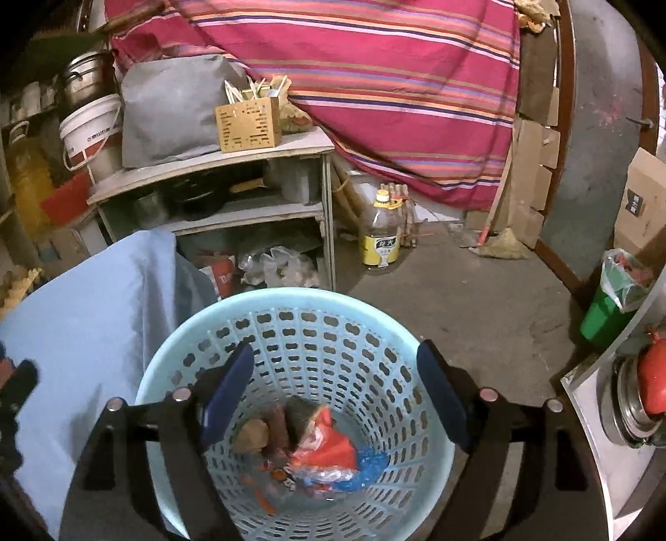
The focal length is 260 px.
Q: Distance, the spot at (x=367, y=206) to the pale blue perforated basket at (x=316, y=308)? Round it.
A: 83 cm.
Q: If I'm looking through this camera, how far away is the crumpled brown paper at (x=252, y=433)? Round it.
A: 27 cm.
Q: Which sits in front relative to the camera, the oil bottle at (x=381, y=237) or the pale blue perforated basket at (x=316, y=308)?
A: The pale blue perforated basket.
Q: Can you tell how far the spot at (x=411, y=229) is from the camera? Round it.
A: 117 cm.
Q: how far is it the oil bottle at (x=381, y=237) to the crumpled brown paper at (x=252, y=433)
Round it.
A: 79 cm.
